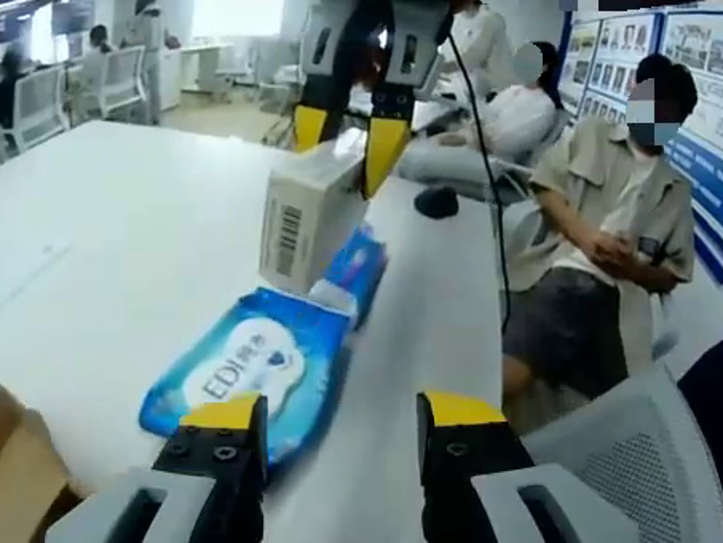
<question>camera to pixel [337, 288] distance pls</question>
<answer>About 328 mm from the camera.</answer>
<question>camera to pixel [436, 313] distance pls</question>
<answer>About 378 mm from the camera.</answer>
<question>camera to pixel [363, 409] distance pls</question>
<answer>About 274 mm from the camera.</answer>
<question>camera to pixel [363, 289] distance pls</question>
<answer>About 344 mm from the camera.</answer>
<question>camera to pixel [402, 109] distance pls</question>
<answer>About 176 mm from the camera.</answer>
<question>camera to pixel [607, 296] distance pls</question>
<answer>About 643 mm from the camera.</answer>
